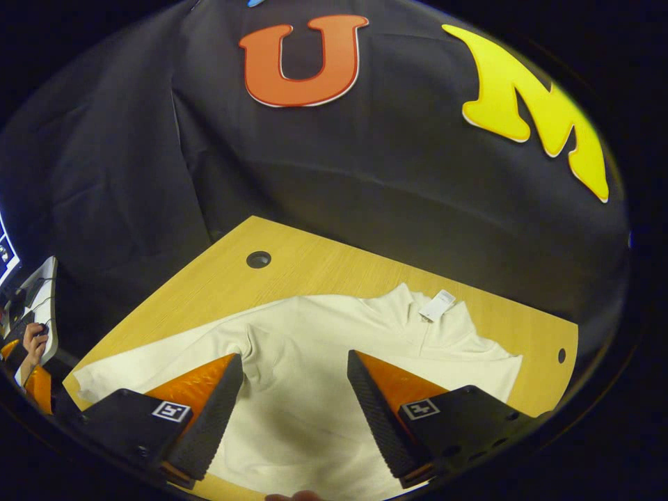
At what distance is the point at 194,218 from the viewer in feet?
2.16

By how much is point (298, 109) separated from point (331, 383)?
1.781 feet

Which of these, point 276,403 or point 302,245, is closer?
point 276,403

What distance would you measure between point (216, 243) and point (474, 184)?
57.5cm

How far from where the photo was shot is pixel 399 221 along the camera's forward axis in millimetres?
438

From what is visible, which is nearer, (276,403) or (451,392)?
(451,392)

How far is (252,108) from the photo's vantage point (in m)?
0.39

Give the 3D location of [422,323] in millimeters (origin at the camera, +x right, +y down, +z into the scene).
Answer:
(161, 142, 355)

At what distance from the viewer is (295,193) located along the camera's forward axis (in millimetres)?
502

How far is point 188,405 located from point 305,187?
1.596 feet

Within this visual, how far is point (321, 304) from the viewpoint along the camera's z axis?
0.37 m

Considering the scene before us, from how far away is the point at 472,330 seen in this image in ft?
1.10

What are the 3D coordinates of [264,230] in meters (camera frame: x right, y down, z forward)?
(-0.178, -0.059, 0.549)

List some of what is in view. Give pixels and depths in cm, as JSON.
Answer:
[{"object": "garment", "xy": [337, 348], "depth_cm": 30.8}]

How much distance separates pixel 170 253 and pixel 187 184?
0.30 m

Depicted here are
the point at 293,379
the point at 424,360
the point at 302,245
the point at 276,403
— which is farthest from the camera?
the point at 302,245

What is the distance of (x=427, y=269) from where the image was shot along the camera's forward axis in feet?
1.57

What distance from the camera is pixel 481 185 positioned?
0.31 m
